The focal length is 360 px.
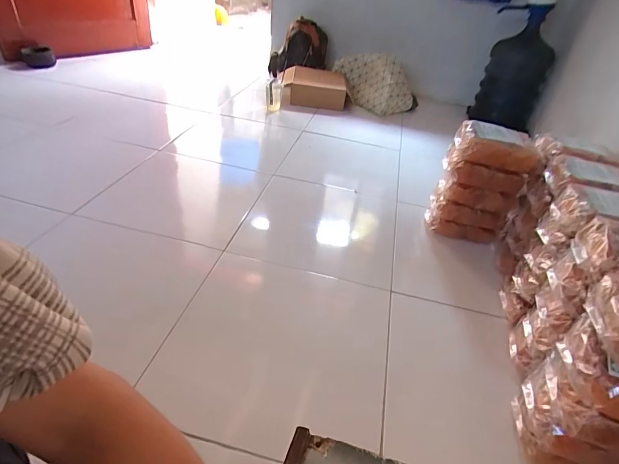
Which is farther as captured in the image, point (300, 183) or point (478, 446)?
point (300, 183)

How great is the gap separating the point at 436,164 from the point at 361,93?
601 millimetres

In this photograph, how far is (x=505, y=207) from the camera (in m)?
0.910

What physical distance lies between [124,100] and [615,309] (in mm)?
1748

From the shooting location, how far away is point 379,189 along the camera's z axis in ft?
5.525

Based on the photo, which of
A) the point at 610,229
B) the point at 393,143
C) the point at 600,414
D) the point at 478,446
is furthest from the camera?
the point at 393,143

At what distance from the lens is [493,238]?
98.2 cm

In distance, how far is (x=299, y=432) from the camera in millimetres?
405

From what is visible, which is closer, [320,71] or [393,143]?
[393,143]

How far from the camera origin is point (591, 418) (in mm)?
454

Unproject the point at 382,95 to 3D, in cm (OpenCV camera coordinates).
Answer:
(34.4, -65.0, 173.1)

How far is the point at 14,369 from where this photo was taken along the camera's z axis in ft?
0.523

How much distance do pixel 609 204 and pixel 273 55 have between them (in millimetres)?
1906

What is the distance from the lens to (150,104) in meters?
1.610

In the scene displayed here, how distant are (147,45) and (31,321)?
8.166 ft

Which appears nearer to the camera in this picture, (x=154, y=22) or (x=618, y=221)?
(x=618, y=221)

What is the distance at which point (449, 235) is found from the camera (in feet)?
3.310

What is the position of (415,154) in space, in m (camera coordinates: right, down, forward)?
(0.423, -0.310, 1.458)

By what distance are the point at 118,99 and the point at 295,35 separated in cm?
99.6

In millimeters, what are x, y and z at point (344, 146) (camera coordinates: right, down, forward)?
(146, -359, 1531)

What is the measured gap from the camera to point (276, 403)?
3.420 feet

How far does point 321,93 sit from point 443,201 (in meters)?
1.051

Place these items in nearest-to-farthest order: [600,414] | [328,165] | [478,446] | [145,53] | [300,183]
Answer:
[600,414], [478,446], [300,183], [328,165], [145,53]
